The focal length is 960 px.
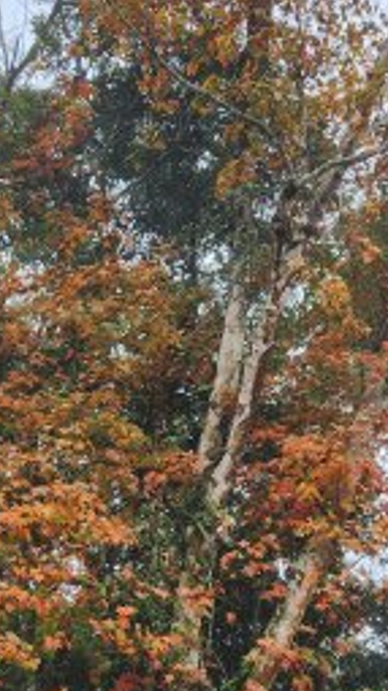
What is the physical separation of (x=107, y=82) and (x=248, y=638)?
716 cm

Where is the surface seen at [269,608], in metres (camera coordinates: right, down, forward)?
(0.70, 2.40, 8.52)

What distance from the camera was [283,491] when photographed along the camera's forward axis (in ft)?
24.1

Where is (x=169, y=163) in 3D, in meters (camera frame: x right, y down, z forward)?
(-0.29, -2.10, 11.82)

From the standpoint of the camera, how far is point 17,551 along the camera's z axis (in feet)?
18.6

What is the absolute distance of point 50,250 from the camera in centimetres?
1127

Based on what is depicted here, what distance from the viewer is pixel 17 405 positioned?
7.30 meters

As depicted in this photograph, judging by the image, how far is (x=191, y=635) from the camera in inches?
247

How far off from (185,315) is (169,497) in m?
2.55

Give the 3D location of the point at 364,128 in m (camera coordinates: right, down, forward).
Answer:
(1.39, -1.73, 8.16)

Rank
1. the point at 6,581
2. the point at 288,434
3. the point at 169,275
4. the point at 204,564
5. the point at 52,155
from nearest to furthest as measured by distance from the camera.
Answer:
1. the point at 6,581
2. the point at 204,564
3. the point at 288,434
4. the point at 169,275
5. the point at 52,155

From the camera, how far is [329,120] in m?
9.11

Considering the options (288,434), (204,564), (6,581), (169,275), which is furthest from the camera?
(169,275)

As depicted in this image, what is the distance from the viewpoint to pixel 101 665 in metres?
6.44

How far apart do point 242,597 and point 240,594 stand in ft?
0.18

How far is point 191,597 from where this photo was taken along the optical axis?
633 centimetres

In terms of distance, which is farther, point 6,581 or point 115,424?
point 115,424

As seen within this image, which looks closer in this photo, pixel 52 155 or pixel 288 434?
pixel 288 434

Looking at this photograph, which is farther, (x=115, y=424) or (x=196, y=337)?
(x=196, y=337)

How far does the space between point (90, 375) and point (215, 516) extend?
79.1 inches

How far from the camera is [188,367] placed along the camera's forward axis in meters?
8.87

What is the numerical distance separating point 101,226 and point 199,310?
186cm

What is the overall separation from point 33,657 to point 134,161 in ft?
24.8
